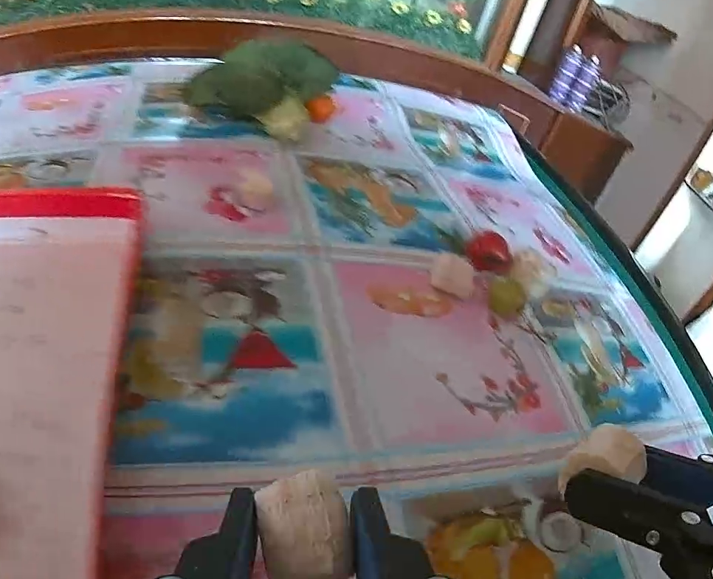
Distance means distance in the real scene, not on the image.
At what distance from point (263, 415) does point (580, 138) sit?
5.002 feet

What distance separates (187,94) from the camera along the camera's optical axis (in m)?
0.376

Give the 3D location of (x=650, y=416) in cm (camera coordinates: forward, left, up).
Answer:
(27.1, -21.8, -7.8)

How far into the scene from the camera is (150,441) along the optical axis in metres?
0.160

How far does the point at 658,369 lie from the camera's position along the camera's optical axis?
318 mm

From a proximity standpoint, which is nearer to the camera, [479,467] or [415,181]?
[479,467]

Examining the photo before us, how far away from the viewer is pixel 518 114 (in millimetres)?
1333

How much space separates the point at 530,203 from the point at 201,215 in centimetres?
34.1

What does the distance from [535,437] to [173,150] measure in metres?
0.330

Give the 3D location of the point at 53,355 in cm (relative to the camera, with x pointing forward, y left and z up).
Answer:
(17.1, 13.6, -2.4)

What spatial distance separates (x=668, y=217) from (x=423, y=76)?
2.714ft

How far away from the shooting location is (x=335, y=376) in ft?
0.698

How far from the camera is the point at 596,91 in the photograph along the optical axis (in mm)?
1288

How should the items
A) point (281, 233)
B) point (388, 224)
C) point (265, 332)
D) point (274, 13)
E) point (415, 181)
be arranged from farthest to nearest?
point (274, 13), point (415, 181), point (388, 224), point (281, 233), point (265, 332)

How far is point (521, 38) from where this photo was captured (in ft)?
4.408

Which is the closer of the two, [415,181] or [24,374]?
[24,374]

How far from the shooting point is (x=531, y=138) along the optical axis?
1.359 metres

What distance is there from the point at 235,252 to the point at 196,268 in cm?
2.7

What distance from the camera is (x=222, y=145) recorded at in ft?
1.172

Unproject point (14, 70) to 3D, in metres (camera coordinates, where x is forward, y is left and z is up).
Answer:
(0.857, 0.860, 0.657)

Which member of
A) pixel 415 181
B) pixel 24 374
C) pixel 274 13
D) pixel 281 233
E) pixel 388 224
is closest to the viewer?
pixel 24 374

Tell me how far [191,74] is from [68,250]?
32.2 cm
